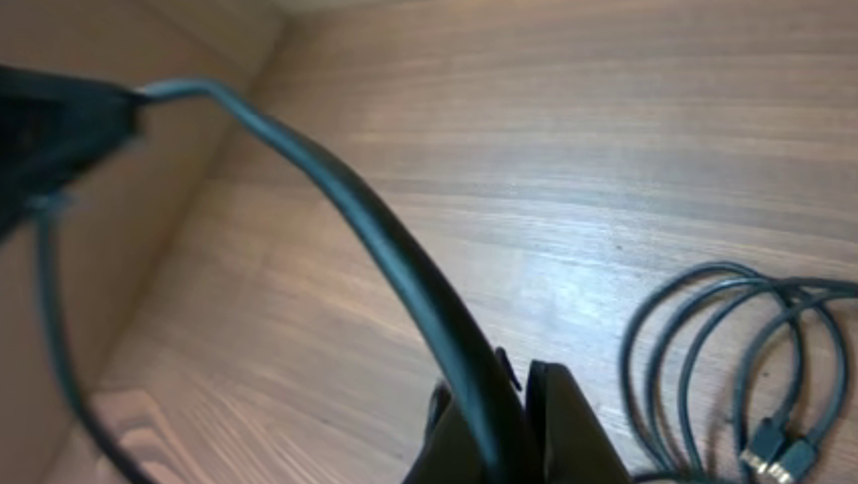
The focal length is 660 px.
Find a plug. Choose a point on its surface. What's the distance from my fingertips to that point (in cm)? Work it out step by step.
Where the fingertips would meet: at (523, 394), depth ≈ 9.5 cm
Plug: at (788, 470), depth ≈ 35.5 cm
Ahead = object depth - fingertip depth = 35.5 - 9.5 = 26.0 cm
Right of the fingertips ≈ 14.5 cm
Down from the fingertips ≈ 13.9 cm
Distance = sqrt(ahead^2 + right^2 + down^2) = sqrt(26.0^2 + 14.5^2 + 13.9^2) = 32.9 cm
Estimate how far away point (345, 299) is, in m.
0.641
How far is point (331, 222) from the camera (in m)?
0.714
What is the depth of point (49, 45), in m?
0.800
